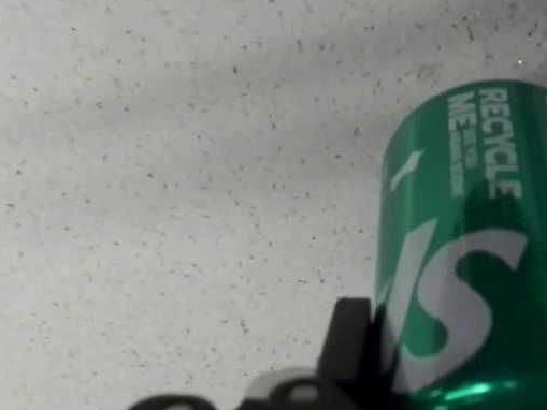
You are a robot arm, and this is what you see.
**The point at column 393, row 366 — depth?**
The camera is 13.7 cm from the point at column 393, row 366.

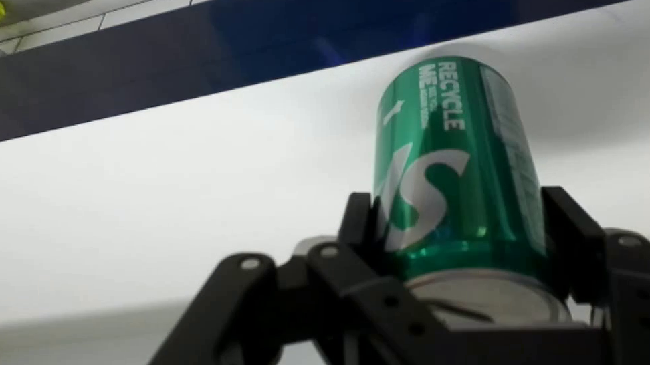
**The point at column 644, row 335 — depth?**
The camera is 8.0 cm from the point at column 644, row 335.

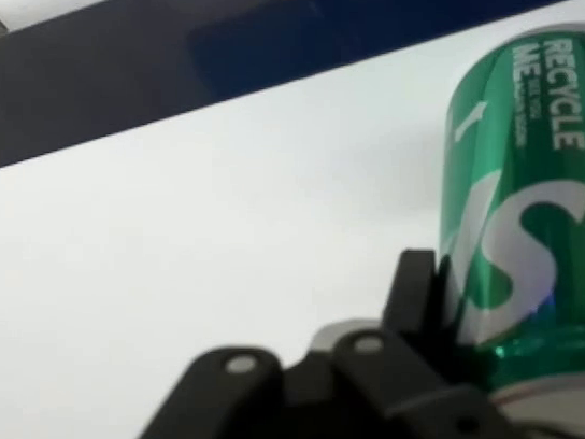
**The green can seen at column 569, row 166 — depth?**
The camera is 14.5 cm from the green can seen at column 569, row 166.

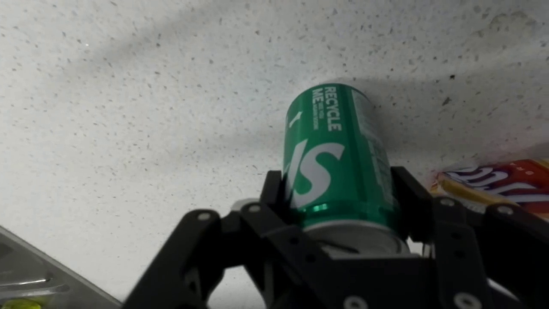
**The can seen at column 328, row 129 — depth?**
The camera is 15.7 cm from the can seen at column 328, row 129.

